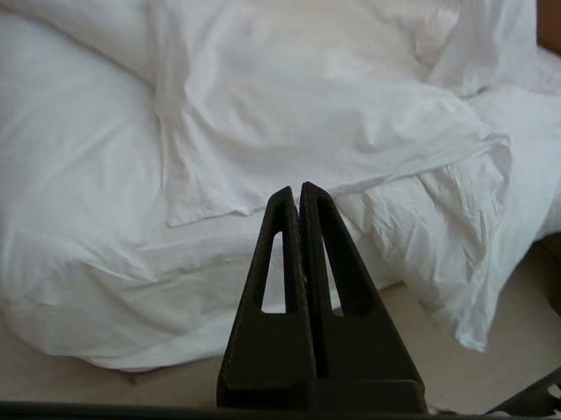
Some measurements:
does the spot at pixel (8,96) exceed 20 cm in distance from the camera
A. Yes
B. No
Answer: A
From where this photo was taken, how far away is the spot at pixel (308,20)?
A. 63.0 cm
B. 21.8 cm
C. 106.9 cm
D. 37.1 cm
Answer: C
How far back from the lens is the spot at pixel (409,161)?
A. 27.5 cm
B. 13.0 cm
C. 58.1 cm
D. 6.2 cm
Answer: C
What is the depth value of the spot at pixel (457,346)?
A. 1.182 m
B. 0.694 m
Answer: A
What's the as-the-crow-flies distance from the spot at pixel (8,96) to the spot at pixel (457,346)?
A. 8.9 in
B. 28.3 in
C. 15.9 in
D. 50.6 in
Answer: D
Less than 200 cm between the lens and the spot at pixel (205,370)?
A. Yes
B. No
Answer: A
